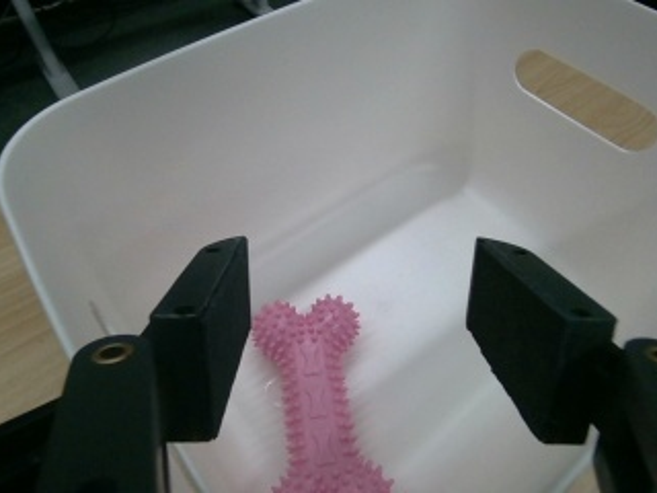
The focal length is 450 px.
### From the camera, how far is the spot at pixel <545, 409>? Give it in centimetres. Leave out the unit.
7.8

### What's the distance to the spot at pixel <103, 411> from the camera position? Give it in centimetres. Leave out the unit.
5.6

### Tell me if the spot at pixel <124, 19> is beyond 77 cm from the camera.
yes

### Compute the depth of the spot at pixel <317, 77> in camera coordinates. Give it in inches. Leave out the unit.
9.0

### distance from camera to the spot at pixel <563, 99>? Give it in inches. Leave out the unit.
15.7

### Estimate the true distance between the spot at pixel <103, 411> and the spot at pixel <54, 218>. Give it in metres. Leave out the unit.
0.129

